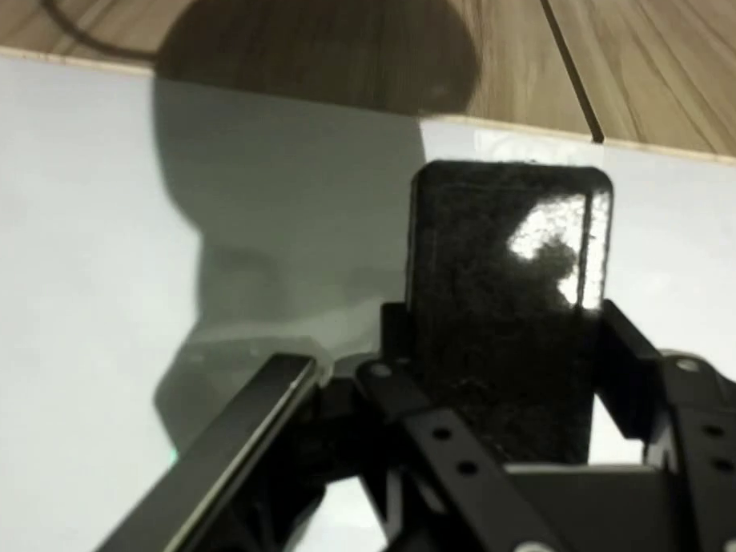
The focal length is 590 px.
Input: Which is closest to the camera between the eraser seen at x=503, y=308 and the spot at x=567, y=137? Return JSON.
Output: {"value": "eraser seen at x=503, y=308"}
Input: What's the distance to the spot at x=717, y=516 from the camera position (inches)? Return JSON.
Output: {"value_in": 2.9}
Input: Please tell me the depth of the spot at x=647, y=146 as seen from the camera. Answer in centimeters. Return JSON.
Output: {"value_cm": 46.0}
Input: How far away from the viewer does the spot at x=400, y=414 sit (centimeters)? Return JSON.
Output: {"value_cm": 10.1}
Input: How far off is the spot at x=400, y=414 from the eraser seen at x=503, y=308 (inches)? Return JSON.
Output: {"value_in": 2.5}
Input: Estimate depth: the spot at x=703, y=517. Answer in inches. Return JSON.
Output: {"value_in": 2.9}
